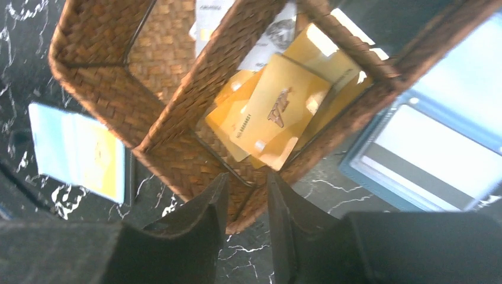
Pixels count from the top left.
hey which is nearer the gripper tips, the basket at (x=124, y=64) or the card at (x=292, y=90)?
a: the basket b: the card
b
